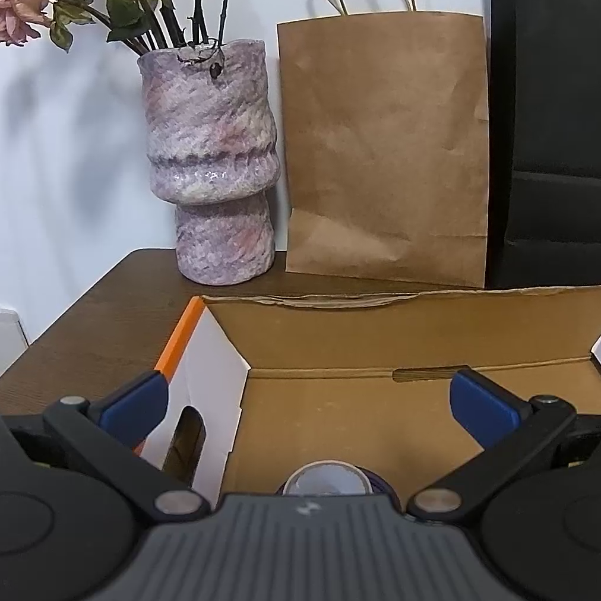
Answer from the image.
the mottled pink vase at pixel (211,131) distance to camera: 37.6 centimetres
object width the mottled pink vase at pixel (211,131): 12.6 centimetres
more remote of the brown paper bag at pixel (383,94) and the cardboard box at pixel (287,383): the brown paper bag
